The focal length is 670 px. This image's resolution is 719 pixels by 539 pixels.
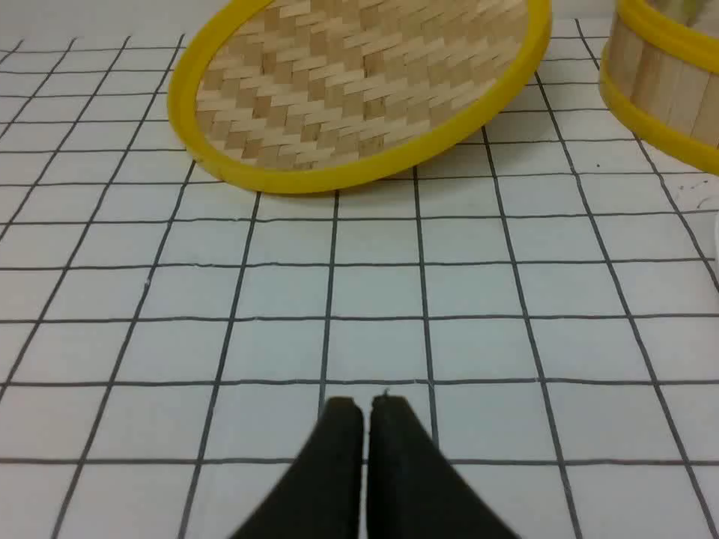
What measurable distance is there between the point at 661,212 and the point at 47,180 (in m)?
0.37

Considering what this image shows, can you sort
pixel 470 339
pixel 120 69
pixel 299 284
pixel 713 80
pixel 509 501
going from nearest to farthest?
pixel 509 501 < pixel 470 339 < pixel 299 284 < pixel 713 80 < pixel 120 69

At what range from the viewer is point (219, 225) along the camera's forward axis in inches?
15.19

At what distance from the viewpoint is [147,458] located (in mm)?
272

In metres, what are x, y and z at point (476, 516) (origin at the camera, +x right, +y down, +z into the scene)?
(0.014, 0.028, 0.078)

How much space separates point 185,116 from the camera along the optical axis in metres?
0.46

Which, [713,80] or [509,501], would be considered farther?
[713,80]

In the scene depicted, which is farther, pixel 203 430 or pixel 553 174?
pixel 553 174

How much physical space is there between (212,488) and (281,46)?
350mm

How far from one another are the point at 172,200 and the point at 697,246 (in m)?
0.29

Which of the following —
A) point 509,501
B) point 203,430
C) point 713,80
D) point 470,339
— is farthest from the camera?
point 713,80

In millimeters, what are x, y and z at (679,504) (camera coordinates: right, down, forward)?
(118, 87, 251)

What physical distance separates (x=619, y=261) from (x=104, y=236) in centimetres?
27.9

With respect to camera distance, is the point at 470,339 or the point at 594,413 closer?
the point at 594,413

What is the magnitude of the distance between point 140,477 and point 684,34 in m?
0.37

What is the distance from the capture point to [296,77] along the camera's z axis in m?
0.49

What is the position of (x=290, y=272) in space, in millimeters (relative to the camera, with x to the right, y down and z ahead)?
(-36, 1, 354)

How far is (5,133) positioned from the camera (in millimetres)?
472

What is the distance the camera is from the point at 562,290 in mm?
337

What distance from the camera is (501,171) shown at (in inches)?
16.37

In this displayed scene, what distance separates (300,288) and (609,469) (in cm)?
16.5

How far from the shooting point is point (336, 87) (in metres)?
0.47

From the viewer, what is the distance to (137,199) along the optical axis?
40.8cm
